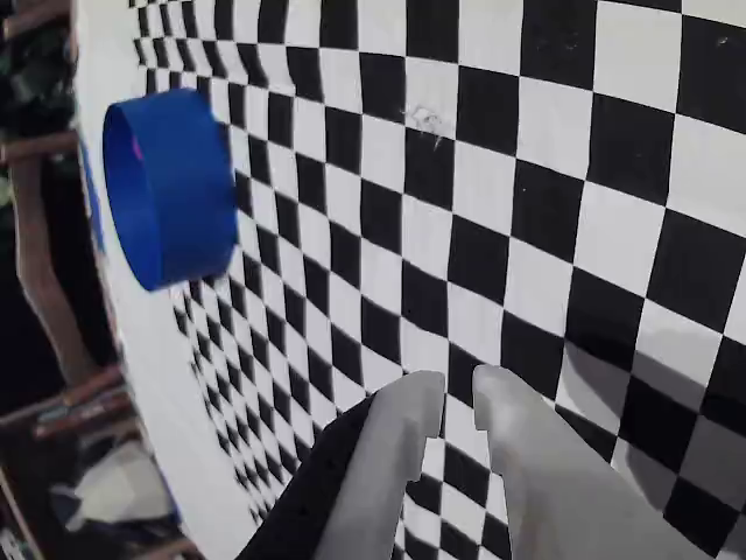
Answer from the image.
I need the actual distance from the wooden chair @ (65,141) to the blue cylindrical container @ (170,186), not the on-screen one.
I'd say 590 mm.

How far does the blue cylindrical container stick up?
I'd say 37 mm.

